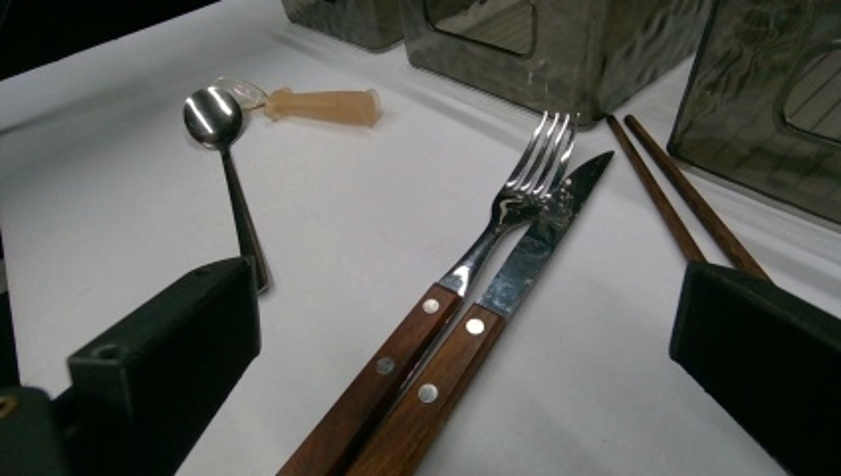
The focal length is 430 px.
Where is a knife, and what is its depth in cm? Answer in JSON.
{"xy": [401, 441], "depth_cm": 12.3}
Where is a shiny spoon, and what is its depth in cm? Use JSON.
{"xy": [211, 106], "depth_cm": 27.1}
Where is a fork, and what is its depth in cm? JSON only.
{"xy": [322, 457], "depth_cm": 12.3}
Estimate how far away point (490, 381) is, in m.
0.142
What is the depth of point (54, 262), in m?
0.222
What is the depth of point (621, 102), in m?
0.228
